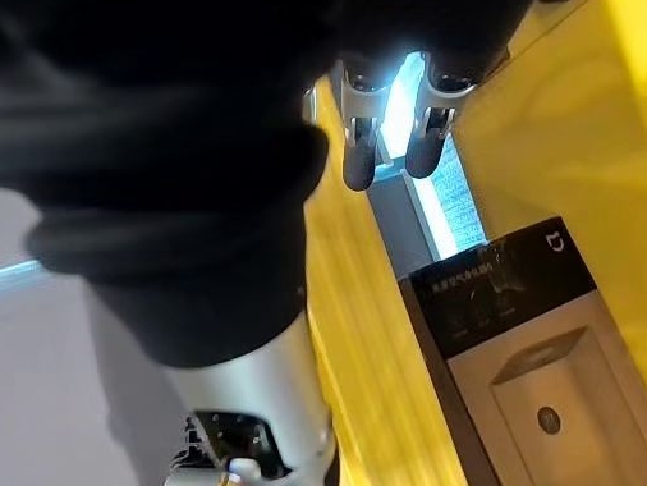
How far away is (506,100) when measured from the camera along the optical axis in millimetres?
530

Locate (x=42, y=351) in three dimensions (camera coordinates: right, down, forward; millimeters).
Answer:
(-536, 207, 755)

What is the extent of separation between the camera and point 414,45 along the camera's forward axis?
2.87 inches

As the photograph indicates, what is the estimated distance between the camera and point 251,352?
8.2cm

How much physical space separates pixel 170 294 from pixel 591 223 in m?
0.539

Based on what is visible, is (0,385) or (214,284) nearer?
(214,284)

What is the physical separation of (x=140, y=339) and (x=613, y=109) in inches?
20.13

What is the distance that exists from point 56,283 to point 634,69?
37.86 inches

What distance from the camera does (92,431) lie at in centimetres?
76.0

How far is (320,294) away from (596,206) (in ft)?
1.424

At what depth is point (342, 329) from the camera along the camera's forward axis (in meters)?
0.190

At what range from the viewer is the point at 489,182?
0.613 metres

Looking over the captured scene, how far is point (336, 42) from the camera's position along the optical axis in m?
0.060

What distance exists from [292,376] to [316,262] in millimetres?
100

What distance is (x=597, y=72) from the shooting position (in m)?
0.415

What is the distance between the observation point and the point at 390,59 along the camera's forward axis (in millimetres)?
74

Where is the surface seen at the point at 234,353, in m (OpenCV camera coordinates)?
(-0.018, 0.023, 0.081)

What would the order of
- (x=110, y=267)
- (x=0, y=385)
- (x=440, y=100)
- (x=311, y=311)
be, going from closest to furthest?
(x=110, y=267), (x=440, y=100), (x=311, y=311), (x=0, y=385)

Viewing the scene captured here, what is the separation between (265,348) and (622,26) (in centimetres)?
49.5

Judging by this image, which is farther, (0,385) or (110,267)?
(0,385)

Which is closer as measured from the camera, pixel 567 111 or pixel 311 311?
pixel 311 311

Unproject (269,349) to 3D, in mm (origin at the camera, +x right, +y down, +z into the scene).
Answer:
(-11, 23, 83)

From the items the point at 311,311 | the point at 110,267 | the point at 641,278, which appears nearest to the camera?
the point at 110,267
